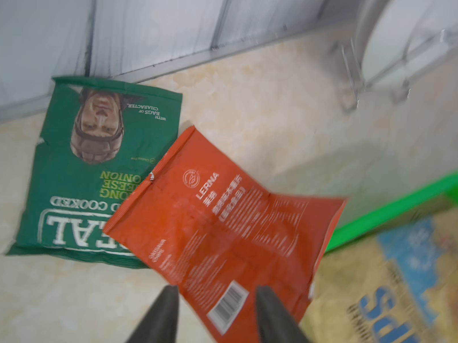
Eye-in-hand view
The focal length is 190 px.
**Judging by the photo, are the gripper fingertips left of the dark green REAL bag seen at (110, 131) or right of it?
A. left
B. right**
B. right

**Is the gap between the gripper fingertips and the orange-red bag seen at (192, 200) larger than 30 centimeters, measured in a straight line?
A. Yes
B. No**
B. No

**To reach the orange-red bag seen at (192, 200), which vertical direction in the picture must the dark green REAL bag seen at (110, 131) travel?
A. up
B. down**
B. down

